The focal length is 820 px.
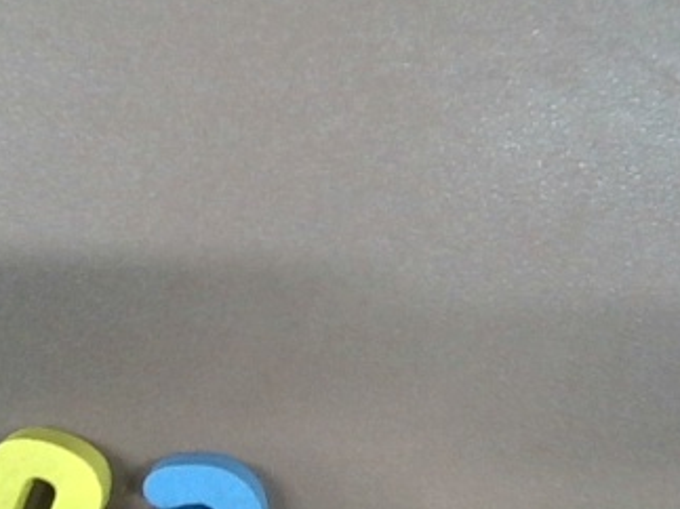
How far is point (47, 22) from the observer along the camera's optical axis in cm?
15.2

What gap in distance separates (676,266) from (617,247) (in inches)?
0.47

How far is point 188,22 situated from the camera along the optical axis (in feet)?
0.50

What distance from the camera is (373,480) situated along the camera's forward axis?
156mm

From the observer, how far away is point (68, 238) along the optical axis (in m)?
0.15

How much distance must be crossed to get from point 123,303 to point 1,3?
2.39 inches

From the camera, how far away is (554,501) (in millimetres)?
156

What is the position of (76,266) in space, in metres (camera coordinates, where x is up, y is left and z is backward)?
(-0.002, 0.050, -0.154)

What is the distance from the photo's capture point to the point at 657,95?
15.4 centimetres

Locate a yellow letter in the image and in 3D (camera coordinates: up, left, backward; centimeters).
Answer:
[36,453], at (-3.6, 5.5, -14.6)

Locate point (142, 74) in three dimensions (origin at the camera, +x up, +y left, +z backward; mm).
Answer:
(34, 37, -153)

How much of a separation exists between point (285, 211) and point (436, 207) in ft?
0.09

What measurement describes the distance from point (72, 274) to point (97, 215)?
0.040ft

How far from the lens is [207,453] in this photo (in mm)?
155

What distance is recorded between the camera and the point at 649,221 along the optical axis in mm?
155
